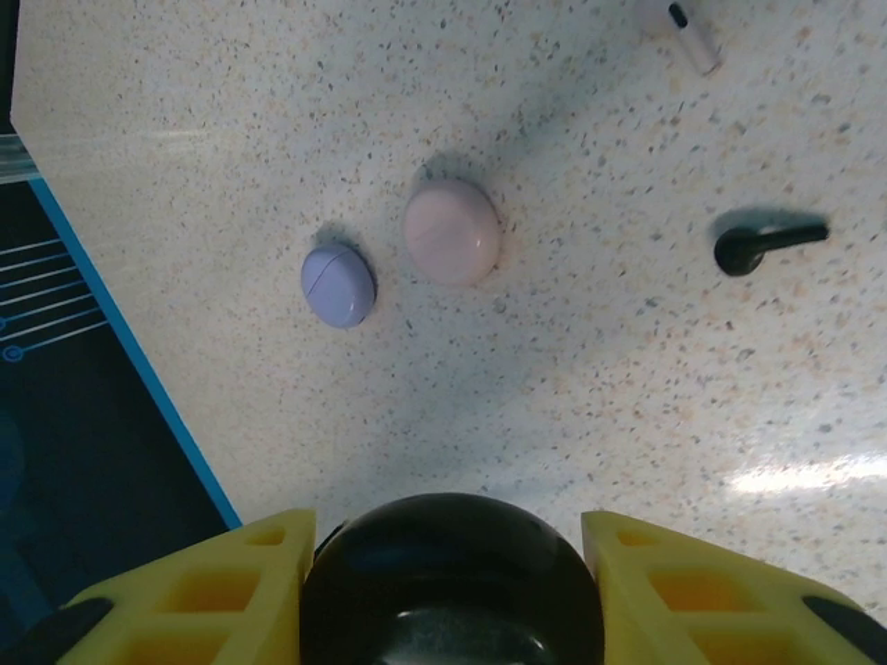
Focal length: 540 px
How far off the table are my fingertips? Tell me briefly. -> The drop is 15.2 centimetres.
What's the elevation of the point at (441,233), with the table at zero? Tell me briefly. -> It's 2.0 centimetres up.
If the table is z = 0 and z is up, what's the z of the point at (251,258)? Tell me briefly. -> Its height is 0.0 centimetres.
